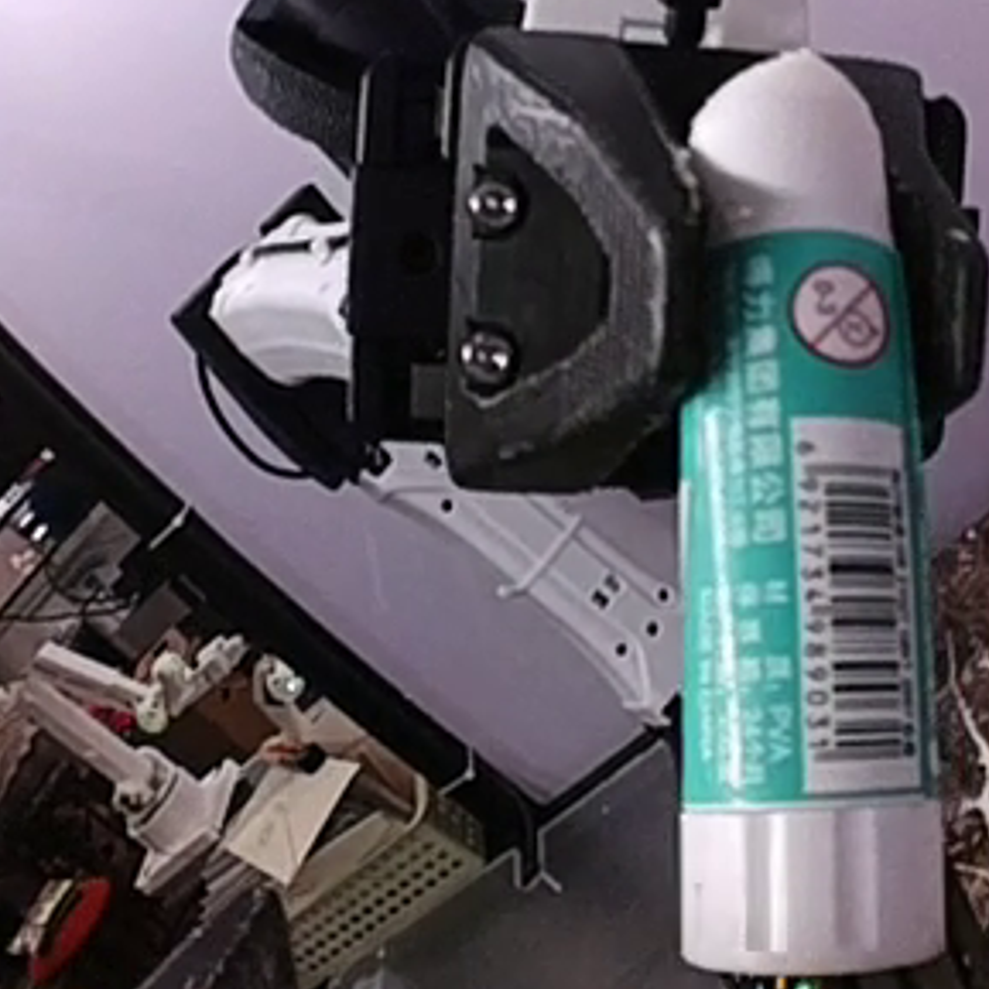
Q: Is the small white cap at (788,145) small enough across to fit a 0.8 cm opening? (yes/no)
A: no
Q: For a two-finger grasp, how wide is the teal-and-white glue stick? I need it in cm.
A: about 2.2 cm
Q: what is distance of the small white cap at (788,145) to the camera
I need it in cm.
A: about 11.2 cm
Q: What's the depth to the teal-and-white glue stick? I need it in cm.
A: about 8.9 cm
